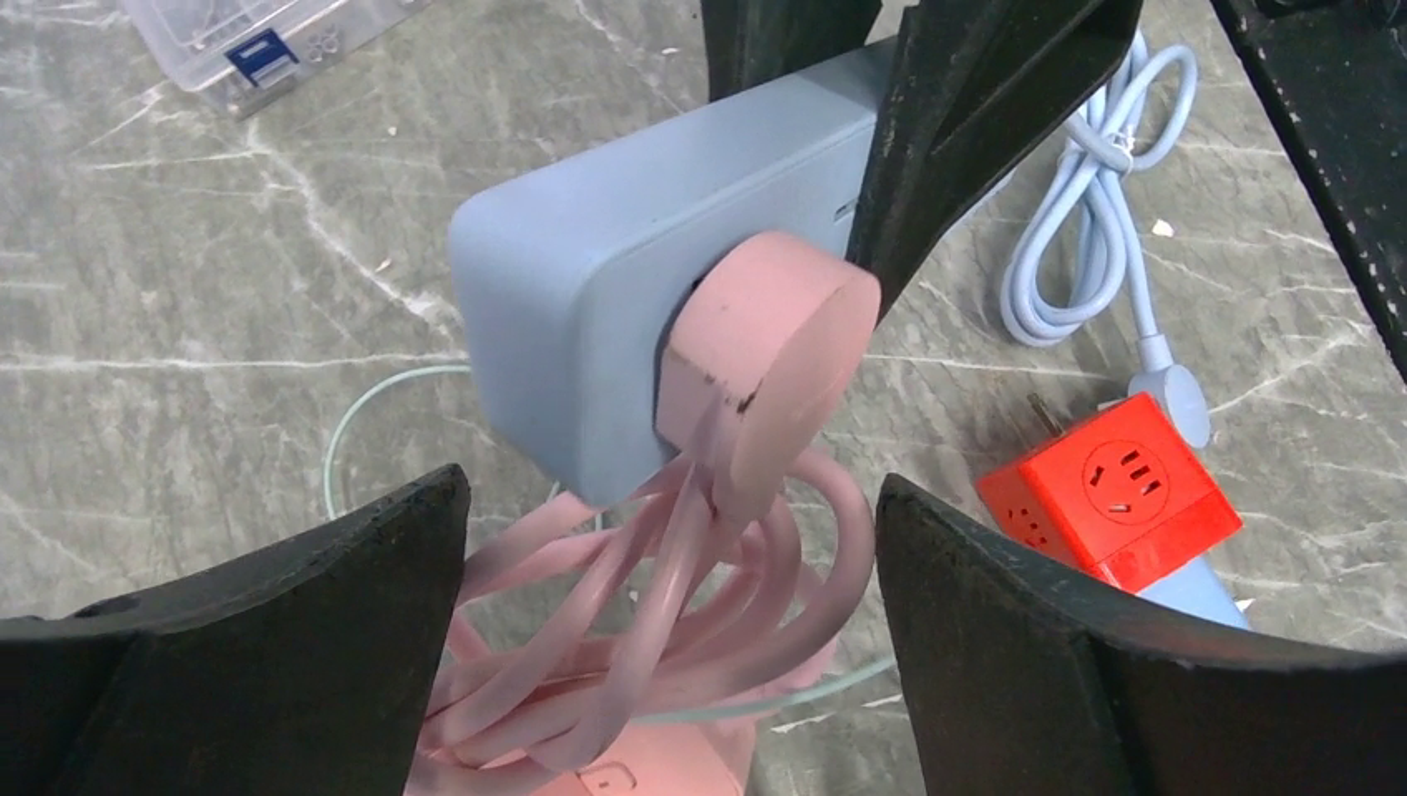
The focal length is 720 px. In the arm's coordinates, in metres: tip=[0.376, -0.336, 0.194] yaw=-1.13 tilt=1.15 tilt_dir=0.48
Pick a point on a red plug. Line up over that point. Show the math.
Red plug: at (1105, 498)
Spot straight below the gripper: (672, 486)
Error right in the image: about 0.143 m
Error up in the image: about 0.012 m
Image right, in the arm's axes = (cos(yaw), sin(yaw)) = (cos(-1.13), sin(-1.13)) = (0.427, -0.904)
Image up, in the arm's axes = (-sin(yaw), cos(yaw)) = (0.904, 0.427)
Move = error right * image right + error up * image up = 0.143 * (0.427, -0.904) + 0.012 * (0.904, 0.427) = (0.072, -0.124) m
Target = tip + move = (0.376, -0.336) + (0.072, -0.124) = (0.448, -0.460) m
Length of the move = sqrt(0.072^2 + (-0.124)^2) = 0.143 m
Lined up before moving (within 0.02 m)? 0.143 >= 0.02, so no
